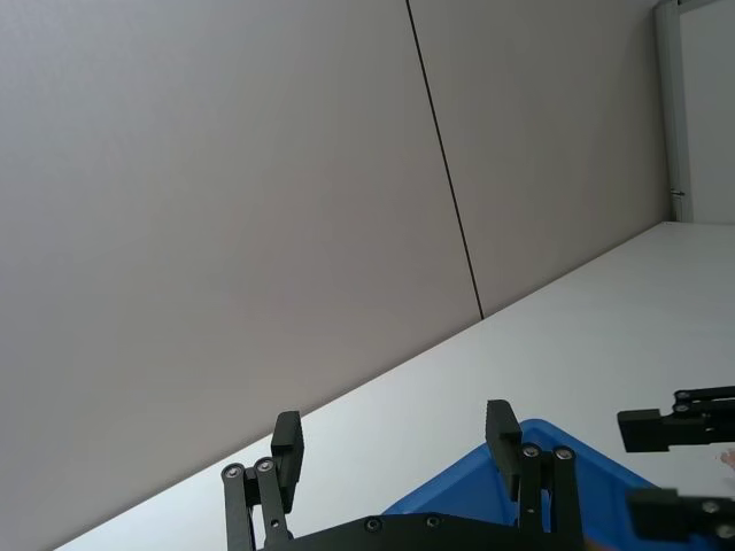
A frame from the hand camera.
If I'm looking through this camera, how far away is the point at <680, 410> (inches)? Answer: I'd estimate 8.4 inches.
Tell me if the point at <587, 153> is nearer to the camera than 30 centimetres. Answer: No
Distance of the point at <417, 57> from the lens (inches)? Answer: Around 21.6 inches.
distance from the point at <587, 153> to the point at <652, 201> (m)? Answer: Straight line: 0.184 metres.
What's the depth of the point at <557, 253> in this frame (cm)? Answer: Estimated at 70.3 centimetres.
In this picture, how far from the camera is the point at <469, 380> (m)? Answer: Roughly 0.526 metres from the viewpoint.
